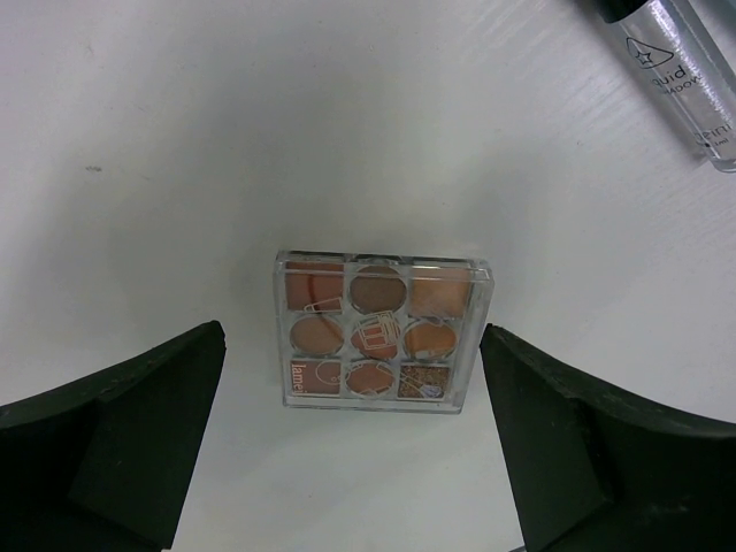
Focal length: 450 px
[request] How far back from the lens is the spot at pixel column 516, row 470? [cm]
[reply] The distance between the lens and the spot at pixel column 516, row 470 is 11.5 cm.
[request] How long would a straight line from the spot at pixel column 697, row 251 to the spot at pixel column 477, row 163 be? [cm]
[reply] The 3D distance between the spot at pixel column 697, row 251 and the spot at pixel column 477, row 163 comes to 8.2 cm.
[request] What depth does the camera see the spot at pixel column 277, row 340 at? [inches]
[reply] The camera sees the spot at pixel column 277, row 340 at a depth of 6.7 in.
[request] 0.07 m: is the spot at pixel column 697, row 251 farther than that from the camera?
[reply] yes
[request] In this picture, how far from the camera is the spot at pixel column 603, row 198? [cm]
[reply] The spot at pixel column 603, row 198 lies at roughly 13.7 cm from the camera.
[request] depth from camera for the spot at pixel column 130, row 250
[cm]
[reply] The spot at pixel column 130, row 250 lies at roughly 14.8 cm from the camera.
